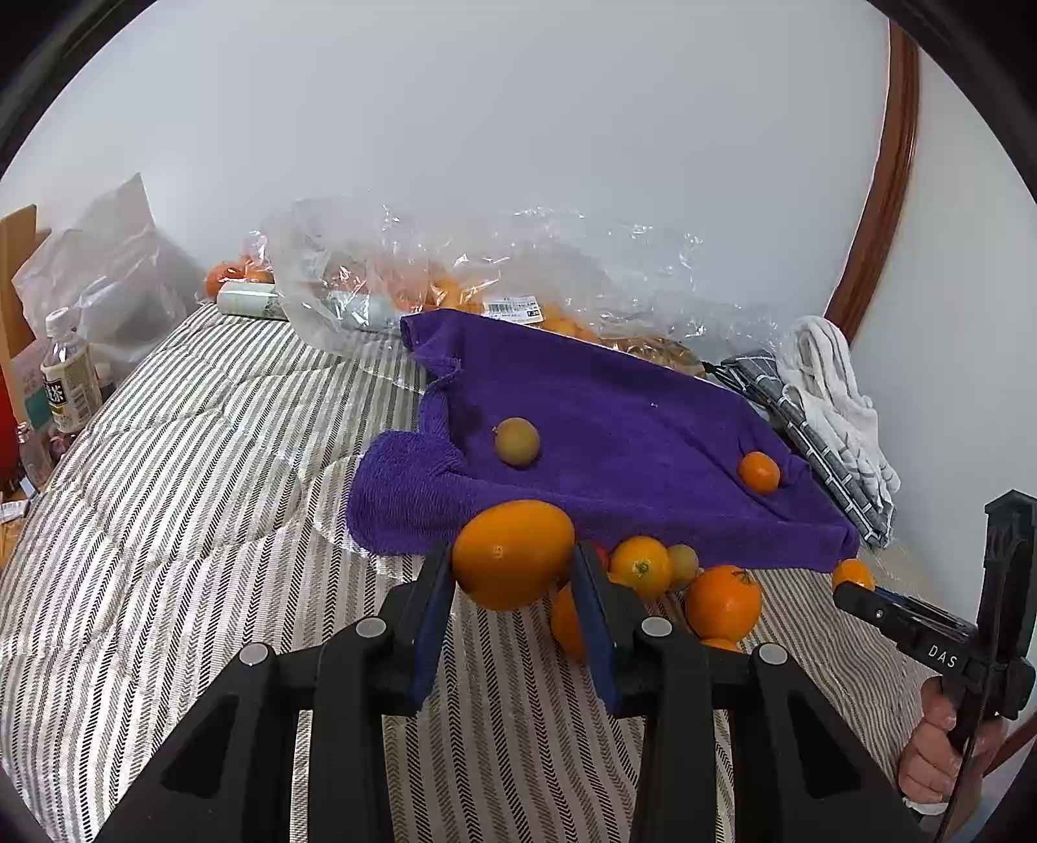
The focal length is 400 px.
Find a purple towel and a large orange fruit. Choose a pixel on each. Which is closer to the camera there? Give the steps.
Purple towel: at (642, 446), depth ≈ 29.6 cm
Large orange fruit: at (505, 557), depth ≈ 10.7 cm
Comparison: 10.7 < 29.6
Closer: large orange fruit
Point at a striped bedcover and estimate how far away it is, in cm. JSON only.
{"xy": [188, 534], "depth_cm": 13.2}
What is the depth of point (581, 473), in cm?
24.5
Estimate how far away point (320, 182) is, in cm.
34.0
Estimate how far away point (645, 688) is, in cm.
6.5
